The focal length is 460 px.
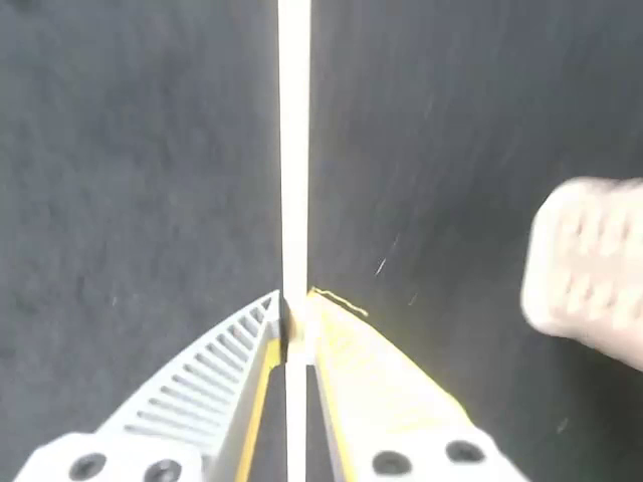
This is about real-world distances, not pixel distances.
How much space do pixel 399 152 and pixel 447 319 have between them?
0.302 ft

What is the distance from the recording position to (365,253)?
0.794 feet

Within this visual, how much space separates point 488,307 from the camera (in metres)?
0.242

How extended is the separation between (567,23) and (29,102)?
0.281m

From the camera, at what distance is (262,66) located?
0.238m

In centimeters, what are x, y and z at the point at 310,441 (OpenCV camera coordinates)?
(0.0, 11.1, 24.7)

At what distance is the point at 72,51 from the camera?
0.787ft

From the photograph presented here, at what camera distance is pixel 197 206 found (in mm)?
244

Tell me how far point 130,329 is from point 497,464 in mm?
217

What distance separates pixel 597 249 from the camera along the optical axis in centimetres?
20.5

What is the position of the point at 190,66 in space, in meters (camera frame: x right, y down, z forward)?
(-0.063, -0.088, 0.239)

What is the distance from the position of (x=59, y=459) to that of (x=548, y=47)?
0.262 m

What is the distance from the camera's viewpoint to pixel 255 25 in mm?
236

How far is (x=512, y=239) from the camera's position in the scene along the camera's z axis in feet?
0.788

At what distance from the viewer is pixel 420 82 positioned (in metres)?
0.236

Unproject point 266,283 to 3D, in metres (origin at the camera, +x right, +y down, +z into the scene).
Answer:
(-0.023, 0.026, 0.244)

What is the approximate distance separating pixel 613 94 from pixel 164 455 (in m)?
0.264

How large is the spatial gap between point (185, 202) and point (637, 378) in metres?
0.263
